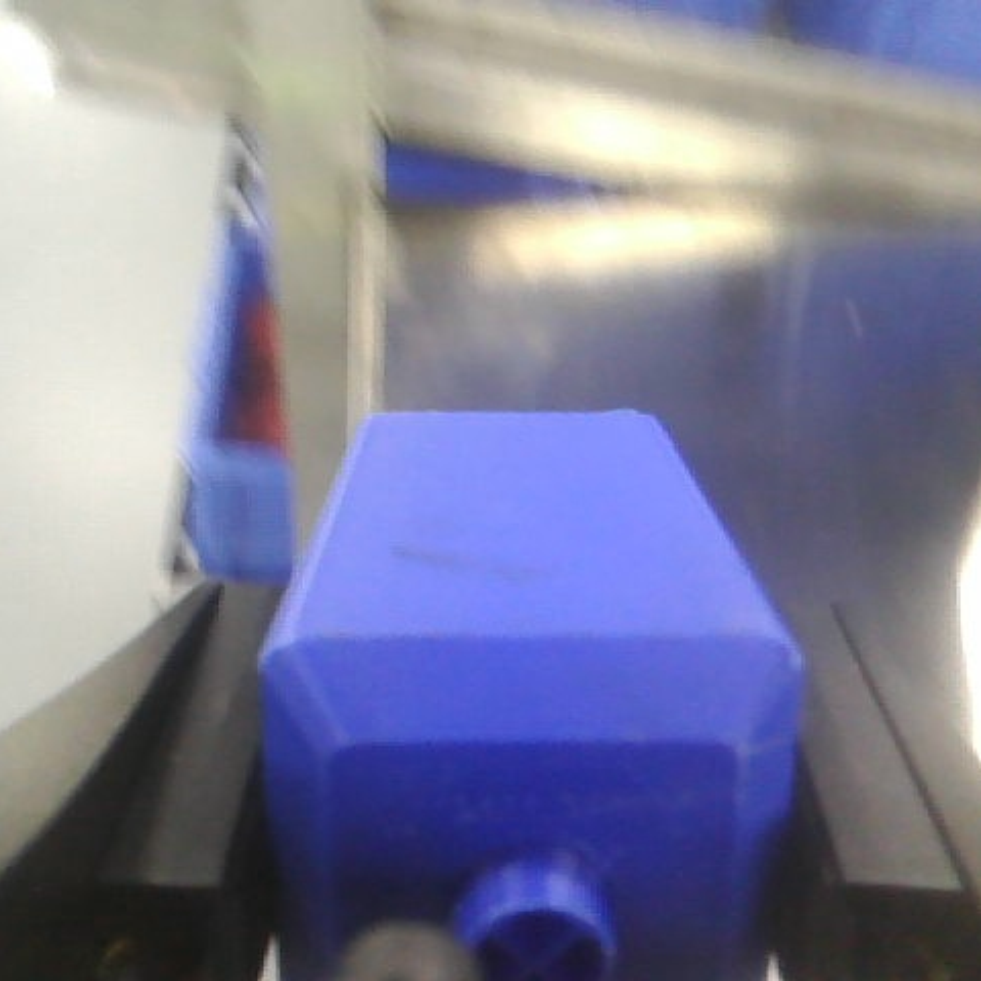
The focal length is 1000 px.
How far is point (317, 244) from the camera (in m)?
0.539
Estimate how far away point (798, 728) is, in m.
0.088
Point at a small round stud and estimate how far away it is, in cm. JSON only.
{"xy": [540, 900], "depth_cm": 7.5}
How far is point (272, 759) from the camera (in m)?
0.081
